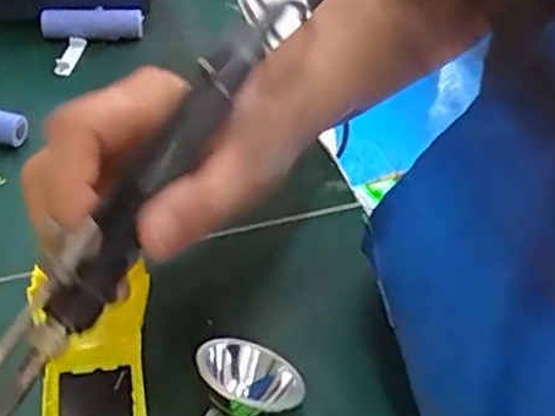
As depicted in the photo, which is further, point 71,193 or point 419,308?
point 419,308

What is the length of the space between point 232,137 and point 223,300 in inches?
4.04

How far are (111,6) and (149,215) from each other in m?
0.264

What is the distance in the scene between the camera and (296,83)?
0.314m

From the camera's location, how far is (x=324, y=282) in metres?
0.349

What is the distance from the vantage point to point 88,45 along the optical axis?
432 millimetres

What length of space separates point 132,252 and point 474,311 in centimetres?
10.9

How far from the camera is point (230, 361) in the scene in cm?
28.6

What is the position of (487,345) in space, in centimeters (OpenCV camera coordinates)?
(5.9, 3.9, 21.1)

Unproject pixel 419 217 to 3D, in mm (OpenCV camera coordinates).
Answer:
(47, 3, 241)

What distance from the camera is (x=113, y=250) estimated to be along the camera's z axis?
227 millimetres

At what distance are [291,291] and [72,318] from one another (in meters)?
0.144

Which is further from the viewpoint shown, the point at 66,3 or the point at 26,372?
the point at 66,3

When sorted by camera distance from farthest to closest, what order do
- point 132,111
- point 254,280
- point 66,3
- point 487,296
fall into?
point 66,3, point 254,280, point 132,111, point 487,296

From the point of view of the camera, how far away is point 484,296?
21.2 centimetres

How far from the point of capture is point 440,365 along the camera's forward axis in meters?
0.237

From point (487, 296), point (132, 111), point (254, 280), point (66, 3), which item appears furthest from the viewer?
point (66, 3)

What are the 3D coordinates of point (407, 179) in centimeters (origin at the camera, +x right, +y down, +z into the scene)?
(4.4, -1.0, 24.5)

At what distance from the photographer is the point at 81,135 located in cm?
22.3

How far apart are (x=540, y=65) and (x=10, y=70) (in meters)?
0.327

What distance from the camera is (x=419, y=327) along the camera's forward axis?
0.250m

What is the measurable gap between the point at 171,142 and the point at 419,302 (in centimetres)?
10.2
